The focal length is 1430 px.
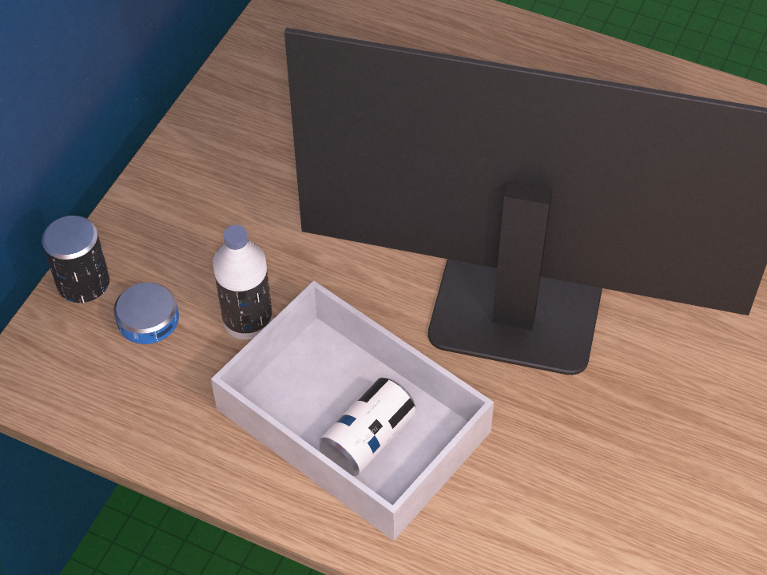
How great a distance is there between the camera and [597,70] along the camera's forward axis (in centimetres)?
223.6

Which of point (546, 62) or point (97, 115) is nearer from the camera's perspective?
point (97, 115)

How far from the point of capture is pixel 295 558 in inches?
69.97

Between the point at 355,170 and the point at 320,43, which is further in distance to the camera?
the point at 355,170

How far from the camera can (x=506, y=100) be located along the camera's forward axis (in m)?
1.631

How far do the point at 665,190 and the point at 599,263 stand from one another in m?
0.172

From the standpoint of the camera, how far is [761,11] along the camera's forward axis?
3396 millimetres

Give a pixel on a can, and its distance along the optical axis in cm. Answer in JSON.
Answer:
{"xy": [146, 313], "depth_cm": 192.9}

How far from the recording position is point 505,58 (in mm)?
2253

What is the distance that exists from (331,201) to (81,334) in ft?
1.305

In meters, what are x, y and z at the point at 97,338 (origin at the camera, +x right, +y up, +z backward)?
(-0.390, -0.069, -1.948)

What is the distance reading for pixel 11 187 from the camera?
1.952 meters

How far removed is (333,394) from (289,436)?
0.449 ft

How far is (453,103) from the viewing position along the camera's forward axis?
165.7 cm

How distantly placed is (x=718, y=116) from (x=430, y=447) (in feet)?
1.866

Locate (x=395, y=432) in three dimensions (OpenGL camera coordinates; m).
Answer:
(0.015, -0.184, -1.815)

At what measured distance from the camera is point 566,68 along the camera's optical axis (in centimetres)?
223.9

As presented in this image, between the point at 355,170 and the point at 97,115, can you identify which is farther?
the point at 97,115
